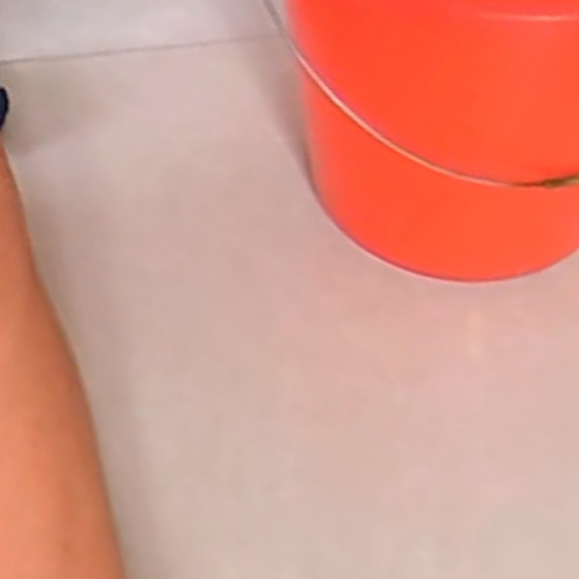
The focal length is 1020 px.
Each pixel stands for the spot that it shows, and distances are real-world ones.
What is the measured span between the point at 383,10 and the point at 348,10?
0.017 meters

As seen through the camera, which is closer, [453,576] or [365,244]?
[453,576]

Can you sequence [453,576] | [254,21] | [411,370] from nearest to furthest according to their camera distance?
[453,576]
[411,370]
[254,21]

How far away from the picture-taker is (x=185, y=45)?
72.7 cm

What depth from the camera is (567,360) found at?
552mm

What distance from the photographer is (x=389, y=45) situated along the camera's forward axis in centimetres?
43.7

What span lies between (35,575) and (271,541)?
0.632ft

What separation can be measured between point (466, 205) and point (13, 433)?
31.1cm

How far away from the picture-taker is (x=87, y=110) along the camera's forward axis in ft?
2.289

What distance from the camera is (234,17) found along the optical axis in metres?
0.742

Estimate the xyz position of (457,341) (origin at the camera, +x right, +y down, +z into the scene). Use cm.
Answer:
(9.2, 2.8, 56.6)

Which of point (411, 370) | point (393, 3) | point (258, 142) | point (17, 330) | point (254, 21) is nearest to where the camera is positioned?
point (17, 330)

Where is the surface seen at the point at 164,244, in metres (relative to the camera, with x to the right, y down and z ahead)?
(-0.075, -0.028, 0.621)

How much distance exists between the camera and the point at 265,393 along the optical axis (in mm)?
549

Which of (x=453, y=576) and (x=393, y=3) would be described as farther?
(x=453, y=576)

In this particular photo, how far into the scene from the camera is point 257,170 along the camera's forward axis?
25.52 inches

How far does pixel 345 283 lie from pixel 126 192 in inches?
6.14

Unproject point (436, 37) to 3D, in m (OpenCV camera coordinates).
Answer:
(0.062, -0.106, 0.423)

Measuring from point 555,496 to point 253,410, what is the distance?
15.6 cm

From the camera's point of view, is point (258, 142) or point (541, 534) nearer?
point (541, 534)

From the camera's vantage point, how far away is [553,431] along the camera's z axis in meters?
0.524

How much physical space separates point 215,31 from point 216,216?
17.6 cm

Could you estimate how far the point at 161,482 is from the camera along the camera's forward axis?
0.512 m
